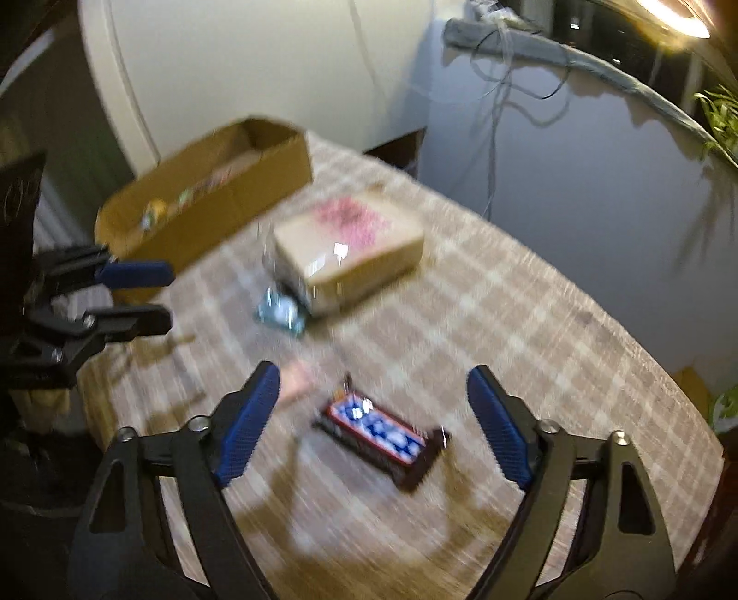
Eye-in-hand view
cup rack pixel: not in frame
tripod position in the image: no tripod visible
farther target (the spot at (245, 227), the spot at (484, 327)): the spot at (245, 227)
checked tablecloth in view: true
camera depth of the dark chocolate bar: 140 mm
